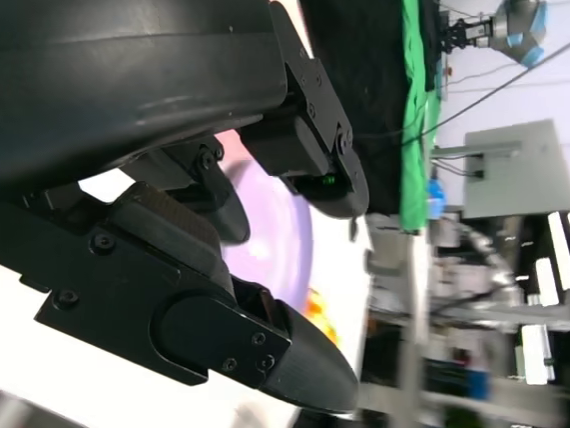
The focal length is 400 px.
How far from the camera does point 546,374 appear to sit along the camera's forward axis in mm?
4742

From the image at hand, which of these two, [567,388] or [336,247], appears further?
[567,388]

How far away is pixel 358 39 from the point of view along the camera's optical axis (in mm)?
841

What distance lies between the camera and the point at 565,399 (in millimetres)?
4587

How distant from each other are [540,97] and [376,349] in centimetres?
172.1

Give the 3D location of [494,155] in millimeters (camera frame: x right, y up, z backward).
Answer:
(804, 224, -1488)

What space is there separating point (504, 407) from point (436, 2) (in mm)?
5251

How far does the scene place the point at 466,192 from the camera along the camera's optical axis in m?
1.439

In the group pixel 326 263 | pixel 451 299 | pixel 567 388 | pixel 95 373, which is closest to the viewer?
pixel 95 373

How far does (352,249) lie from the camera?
30.52 inches

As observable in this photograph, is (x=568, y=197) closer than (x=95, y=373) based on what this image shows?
No

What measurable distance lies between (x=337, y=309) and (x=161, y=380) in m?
0.440

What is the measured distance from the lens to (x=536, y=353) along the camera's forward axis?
15.952 feet

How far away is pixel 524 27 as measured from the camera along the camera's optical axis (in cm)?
110.4

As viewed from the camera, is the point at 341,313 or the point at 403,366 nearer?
the point at 341,313

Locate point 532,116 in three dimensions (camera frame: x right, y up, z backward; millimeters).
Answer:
(1264, 498, -1969)

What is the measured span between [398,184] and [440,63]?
0.614 m

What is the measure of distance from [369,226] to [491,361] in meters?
4.907

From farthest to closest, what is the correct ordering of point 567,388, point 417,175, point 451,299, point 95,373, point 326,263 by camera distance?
point 567,388, point 451,299, point 417,175, point 326,263, point 95,373

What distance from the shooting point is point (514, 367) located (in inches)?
192.71

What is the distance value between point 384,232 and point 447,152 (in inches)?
22.58

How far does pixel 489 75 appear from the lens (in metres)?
1.879

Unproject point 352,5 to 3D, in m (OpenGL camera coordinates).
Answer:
(0.141, 0.435, -0.811)
